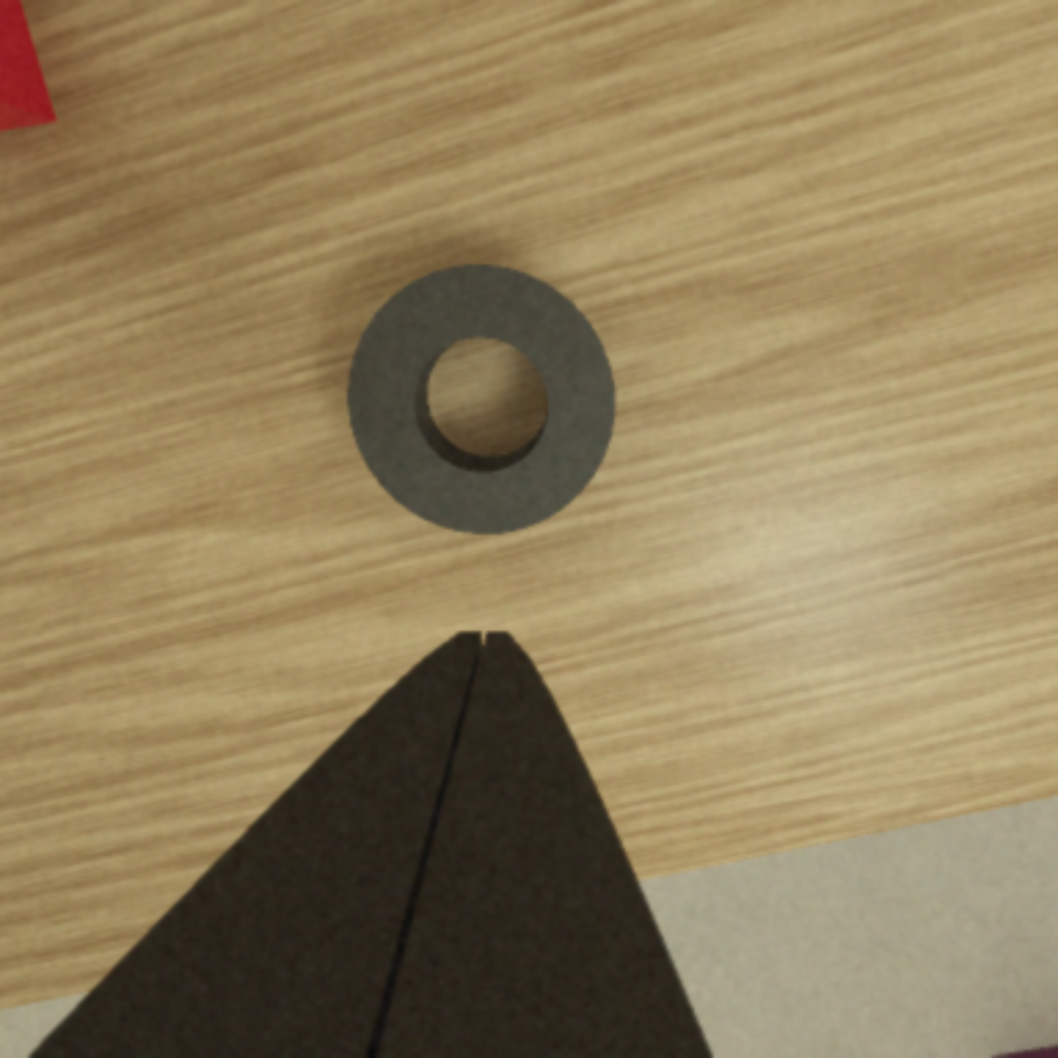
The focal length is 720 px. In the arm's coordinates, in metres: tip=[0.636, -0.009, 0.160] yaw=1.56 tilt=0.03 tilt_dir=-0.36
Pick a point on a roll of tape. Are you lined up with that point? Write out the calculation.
Roll of tape: pixel (414, 433)
Where the gripper would land: (516, 514)
Error right in the image ≈ -0.023 m
Error up in the image ≈ 0.026 m
Image right, in the arm's axes = (cos(yaw), sin(yaw)) = (cos(1.56), sin(1.56)) = (0.011, 1.000)
Image up, in the arm's axes = (-sin(yaw), cos(yaw)) = (-1.000, 0.011)
Move = error right × image right + error up × image up = -0.023 × (0.011, 1.000) + 0.026 × (-1.000, 0.011) = (-0.026, -0.023) m
Goal = tip + move = (0.636, -0.009) + (-0.026, -0.023) = (0.610, -0.032) m
Length of the move = √((-0.026)² + (-0.023)²) = 0.035 m
Lined up (within 0.02 m)? 0.035 ≥ 0.02, so no
